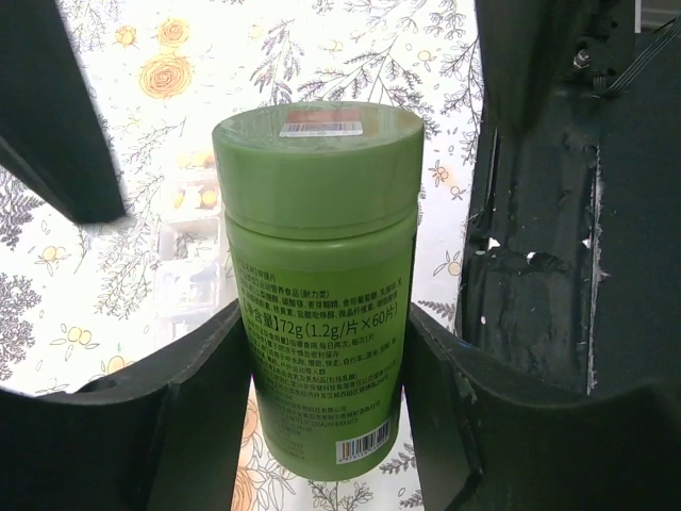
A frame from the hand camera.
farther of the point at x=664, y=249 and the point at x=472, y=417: The point at x=664, y=249.
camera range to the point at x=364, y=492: 8.8 in.
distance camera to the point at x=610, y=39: 11.3 in.
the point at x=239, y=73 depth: 12.1 in.
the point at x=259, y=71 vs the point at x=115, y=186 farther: The point at x=259, y=71.
